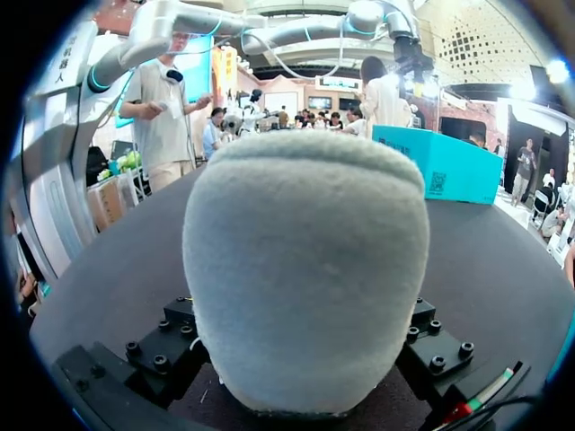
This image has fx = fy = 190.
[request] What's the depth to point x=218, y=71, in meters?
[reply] Maybe 3.090 meters.
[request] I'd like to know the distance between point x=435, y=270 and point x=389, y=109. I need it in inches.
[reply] Approximately 56.4 inches.
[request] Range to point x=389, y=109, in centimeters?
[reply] The depth is 114.2 centimeters.
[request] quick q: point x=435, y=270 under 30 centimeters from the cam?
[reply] yes
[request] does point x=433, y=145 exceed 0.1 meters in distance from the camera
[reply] yes
